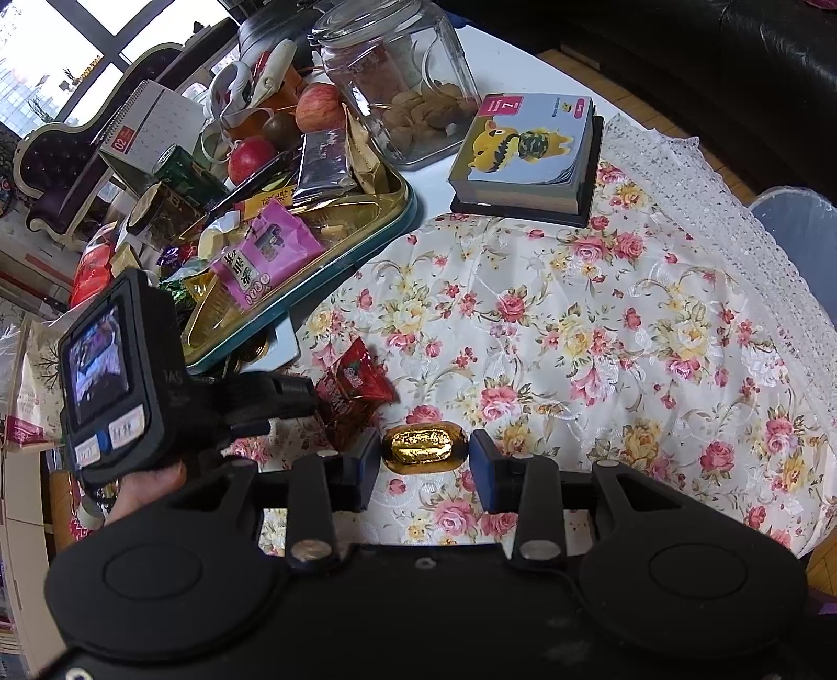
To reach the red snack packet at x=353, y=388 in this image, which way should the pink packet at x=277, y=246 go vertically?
Down.
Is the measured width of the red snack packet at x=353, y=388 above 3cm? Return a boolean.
True
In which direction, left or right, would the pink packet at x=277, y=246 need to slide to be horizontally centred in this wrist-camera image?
Right.
